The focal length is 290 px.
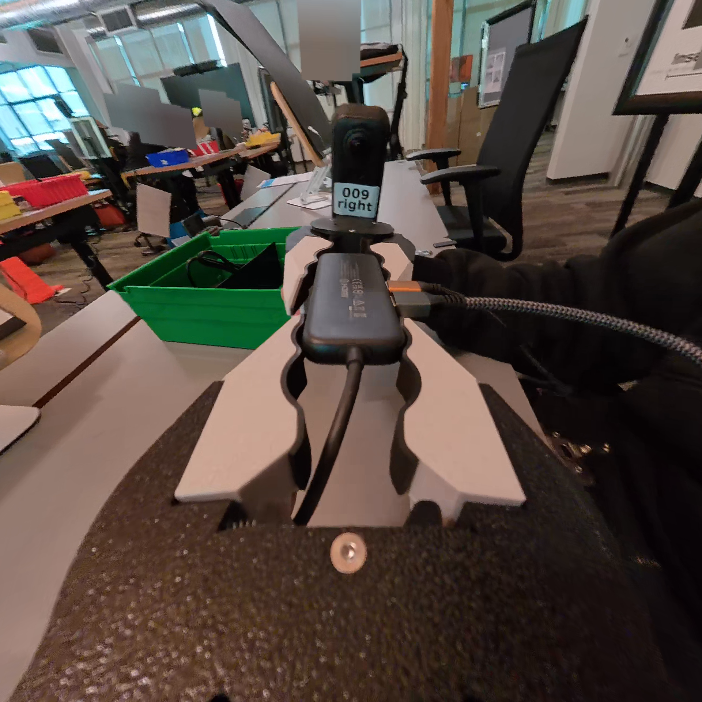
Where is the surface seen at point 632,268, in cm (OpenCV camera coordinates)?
(28.6, -8.4, 29.9)

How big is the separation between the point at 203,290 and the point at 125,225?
5.683 m

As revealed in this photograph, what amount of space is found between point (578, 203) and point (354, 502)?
145.93 inches

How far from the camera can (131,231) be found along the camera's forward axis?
13.944ft

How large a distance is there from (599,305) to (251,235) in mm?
512

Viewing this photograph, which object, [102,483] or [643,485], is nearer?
[643,485]

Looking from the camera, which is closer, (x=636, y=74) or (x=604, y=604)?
(x=604, y=604)

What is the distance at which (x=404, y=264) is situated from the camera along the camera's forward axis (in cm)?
19.9

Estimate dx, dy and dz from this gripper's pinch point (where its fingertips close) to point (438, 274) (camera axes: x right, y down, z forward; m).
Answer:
(0.095, -0.069, 0.168)

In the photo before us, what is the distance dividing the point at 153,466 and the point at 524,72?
5.061ft

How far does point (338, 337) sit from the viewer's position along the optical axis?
112mm

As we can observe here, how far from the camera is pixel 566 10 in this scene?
11.251 ft

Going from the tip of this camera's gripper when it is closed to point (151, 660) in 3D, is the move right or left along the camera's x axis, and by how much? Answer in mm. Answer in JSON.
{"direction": "left", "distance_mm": 27}

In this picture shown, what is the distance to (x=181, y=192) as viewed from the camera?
3.067 metres

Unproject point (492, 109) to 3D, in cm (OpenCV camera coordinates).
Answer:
(192.8, -328.6, 400.8)

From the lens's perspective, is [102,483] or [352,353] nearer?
[352,353]

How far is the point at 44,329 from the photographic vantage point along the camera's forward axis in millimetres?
2194

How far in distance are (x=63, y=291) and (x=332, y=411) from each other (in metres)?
3.647

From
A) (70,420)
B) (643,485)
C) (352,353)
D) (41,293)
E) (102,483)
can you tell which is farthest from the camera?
(41,293)

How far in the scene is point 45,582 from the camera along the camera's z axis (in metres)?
0.223

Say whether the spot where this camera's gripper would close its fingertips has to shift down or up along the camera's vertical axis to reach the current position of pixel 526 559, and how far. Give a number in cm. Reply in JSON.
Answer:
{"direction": "down", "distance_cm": 5.2}

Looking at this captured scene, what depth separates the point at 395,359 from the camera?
115mm

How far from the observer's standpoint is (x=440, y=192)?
3.554 meters

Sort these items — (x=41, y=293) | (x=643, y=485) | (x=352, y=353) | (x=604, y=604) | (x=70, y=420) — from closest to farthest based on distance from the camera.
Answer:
(x=604, y=604) → (x=352, y=353) → (x=643, y=485) → (x=70, y=420) → (x=41, y=293)

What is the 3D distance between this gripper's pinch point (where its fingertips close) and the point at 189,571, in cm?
11.9

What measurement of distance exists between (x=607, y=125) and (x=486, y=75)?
2596 mm

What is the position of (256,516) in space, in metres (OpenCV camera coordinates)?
(-0.021, 0.037, 0.066)
